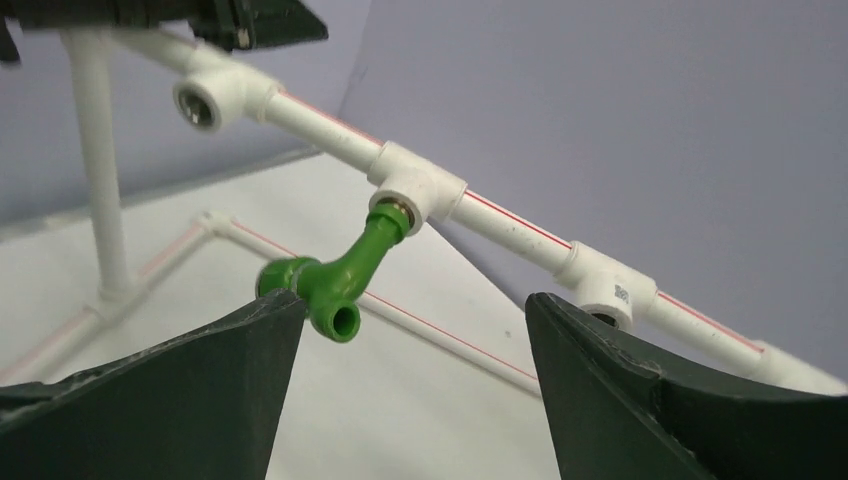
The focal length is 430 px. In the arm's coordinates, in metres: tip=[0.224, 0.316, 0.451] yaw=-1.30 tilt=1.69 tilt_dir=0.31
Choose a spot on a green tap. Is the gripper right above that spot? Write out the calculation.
Green tap: at (328, 284)
Spot straight below the gripper: below the picture
Error right in the picture ≈ -0.027 m
Error up in the picture ≈ 0.049 m
Picture right, in the arm's axes = (cos(yaw), sin(yaw)) = (cos(-1.30), sin(-1.30)) = (0.267, -0.964)
Picture up, in the arm's axes = (-sin(yaw), cos(yaw)) = (0.964, 0.267)
Move = error right * picture right + error up * picture up = -0.027 * (0.267, -0.964) + 0.049 * (0.964, 0.267) = (0.040, 0.039) m
Target = tip + move = (0.224, 0.316) + (0.040, 0.039) = (0.264, 0.355) m
Distance to move = sqrt(0.040^2 + 0.039^2) = 0.056 m
Lined up (within 0.02 m)? 0.056 >= 0.02, so no
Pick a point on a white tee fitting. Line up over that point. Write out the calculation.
White tee fitting: at (413, 182)
Spot straight below the gripper: below the picture
Error right in the picture ≈ 0.011 m
Error up in the picture ≈ 0.130 m
Picture right, in the arm's axes = (cos(yaw), sin(yaw)) = (cos(-1.30), sin(-1.30)) = (0.267, -0.964)
Picture up, in the arm's axes = (-sin(yaw), cos(yaw)) = (0.964, 0.267)
Move = error right * picture right + error up * picture up = 0.011 * (0.267, -0.964) + 0.130 * (0.964, 0.267) = (0.128, 0.024) m
Target = tip + move = (0.224, 0.316) + (0.128, 0.024) = (0.352, 0.340) m
Distance to move = sqrt(0.128^2 + 0.024^2) = 0.130 m
Lined up before the move (within 0.02 m)? 0.130 >= 0.02, so no
